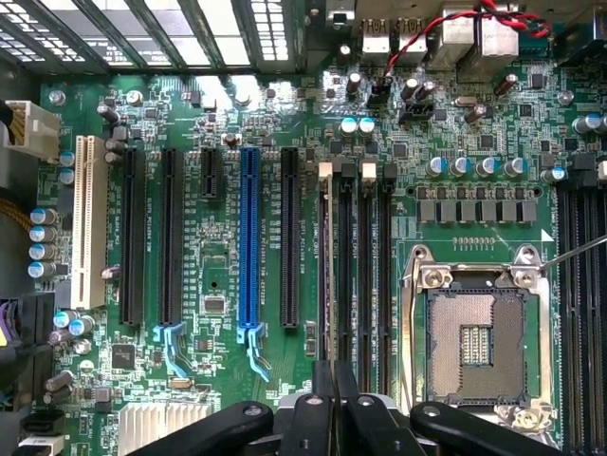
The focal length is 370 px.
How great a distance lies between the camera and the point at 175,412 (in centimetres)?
18.6

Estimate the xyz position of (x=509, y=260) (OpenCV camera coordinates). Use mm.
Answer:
(108, 15, 193)

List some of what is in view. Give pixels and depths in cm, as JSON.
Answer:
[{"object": "ram", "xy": [327, 266], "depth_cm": 19.2}, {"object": "CPU socket", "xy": [474, 342], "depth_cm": 19.0}]

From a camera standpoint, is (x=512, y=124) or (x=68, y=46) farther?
(x=512, y=124)

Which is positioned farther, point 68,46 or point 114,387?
point 114,387

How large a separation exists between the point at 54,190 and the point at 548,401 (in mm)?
281

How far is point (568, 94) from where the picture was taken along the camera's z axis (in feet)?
0.645

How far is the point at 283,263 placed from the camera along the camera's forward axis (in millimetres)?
192

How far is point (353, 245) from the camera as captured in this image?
194 mm

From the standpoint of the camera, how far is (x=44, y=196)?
197 millimetres

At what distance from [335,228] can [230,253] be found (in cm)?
5.6

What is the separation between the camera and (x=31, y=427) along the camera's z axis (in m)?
0.186

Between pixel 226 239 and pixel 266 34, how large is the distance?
10.0 centimetres

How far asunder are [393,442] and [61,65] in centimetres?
22.4

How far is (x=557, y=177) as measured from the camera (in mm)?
187

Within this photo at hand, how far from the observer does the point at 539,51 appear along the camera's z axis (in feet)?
0.638

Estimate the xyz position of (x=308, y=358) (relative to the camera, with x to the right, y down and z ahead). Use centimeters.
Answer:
(0.3, 6.5, 19.3)
